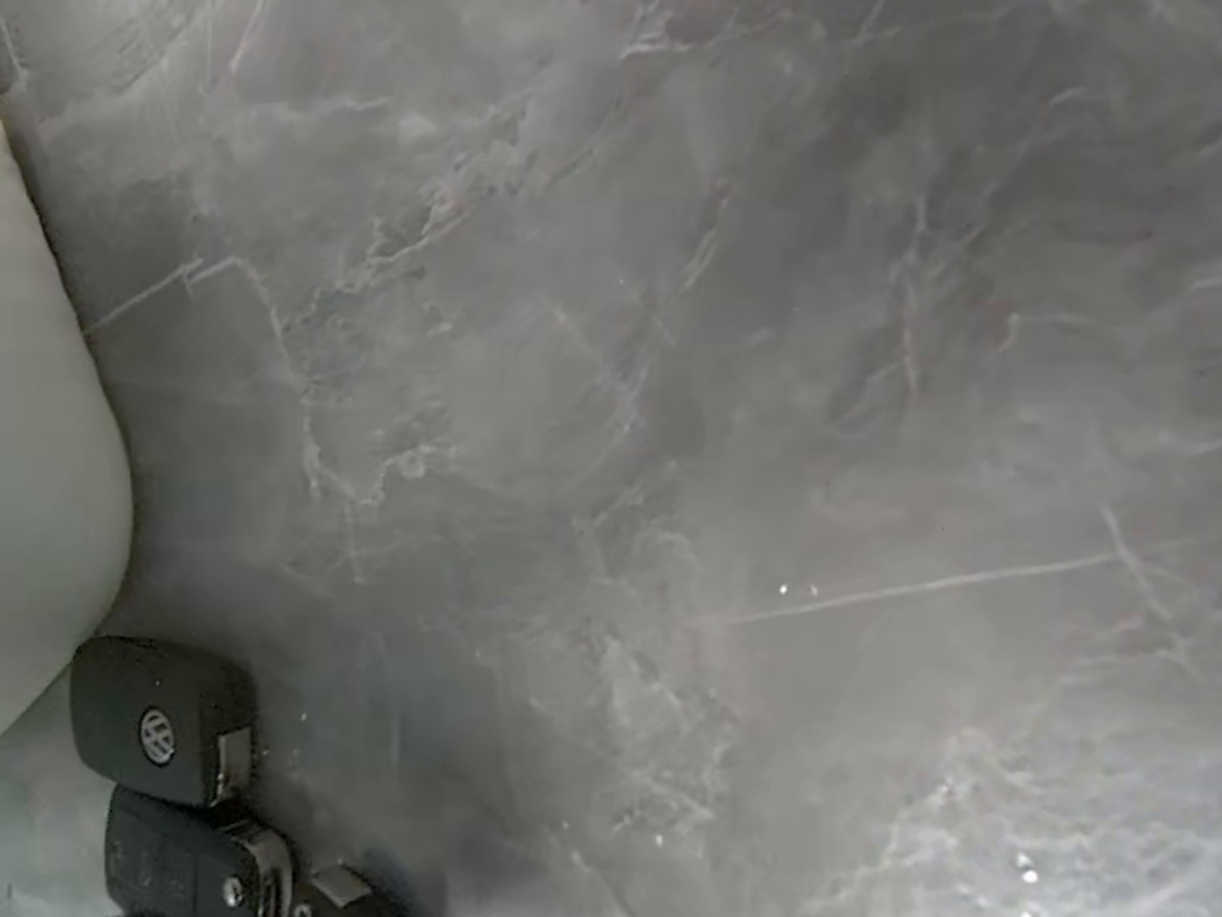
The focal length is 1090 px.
For a 0.7 in opening, is the black three-button fob near (160, 703) narrow enough? Return a boolean.
Answer: False
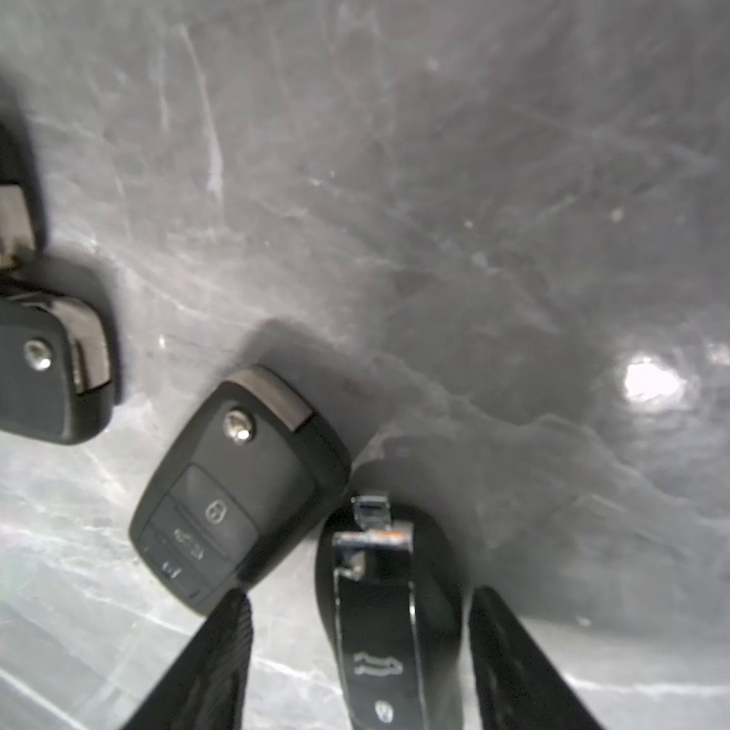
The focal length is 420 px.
For a 0.6 in opening, is the black car key near (250, 478) narrow enough? Return a boolean.
Answer: False
